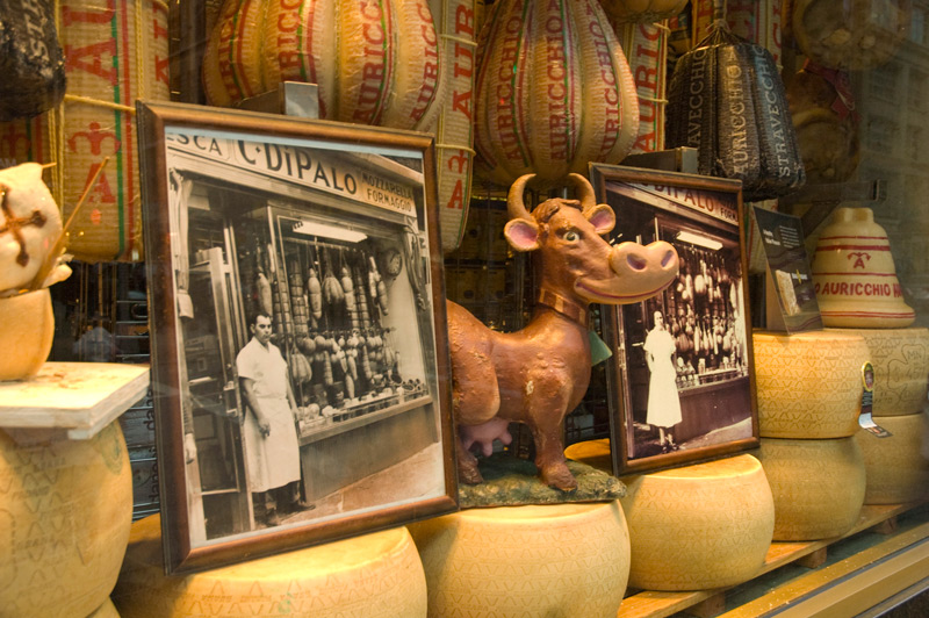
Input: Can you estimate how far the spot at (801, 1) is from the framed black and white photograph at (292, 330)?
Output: 154 centimetres
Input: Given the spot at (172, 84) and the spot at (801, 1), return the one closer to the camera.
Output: The spot at (172, 84)
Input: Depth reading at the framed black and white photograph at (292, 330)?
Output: 176 centimetres
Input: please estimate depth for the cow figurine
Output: 200 centimetres
